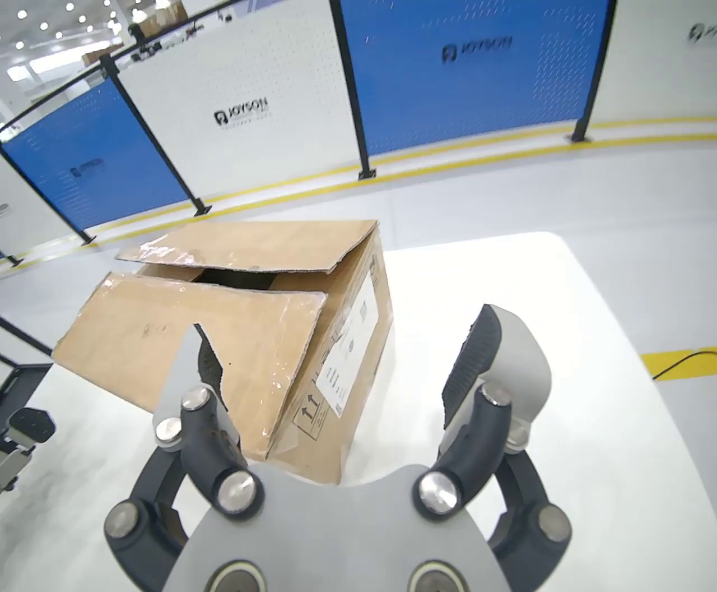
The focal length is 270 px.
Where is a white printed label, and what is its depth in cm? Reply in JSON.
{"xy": [337, 377], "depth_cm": 24.7}
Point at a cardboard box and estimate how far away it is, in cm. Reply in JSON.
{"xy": [289, 303], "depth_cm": 22.2}
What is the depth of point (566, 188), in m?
1.513
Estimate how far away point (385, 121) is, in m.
1.824
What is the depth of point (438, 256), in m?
0.456
